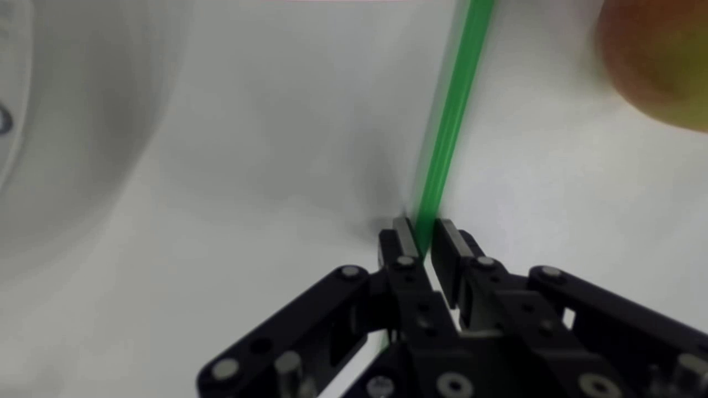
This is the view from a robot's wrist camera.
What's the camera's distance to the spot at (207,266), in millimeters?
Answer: 168 millimeters
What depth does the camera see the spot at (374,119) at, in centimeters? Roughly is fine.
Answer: 15 centimeters
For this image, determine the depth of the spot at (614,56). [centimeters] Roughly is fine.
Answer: 12 centimeters
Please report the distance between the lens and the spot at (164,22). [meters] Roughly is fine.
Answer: 0.13 meters
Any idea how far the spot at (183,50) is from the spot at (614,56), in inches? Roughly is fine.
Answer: 6 inches
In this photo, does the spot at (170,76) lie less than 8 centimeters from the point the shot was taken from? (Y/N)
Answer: N
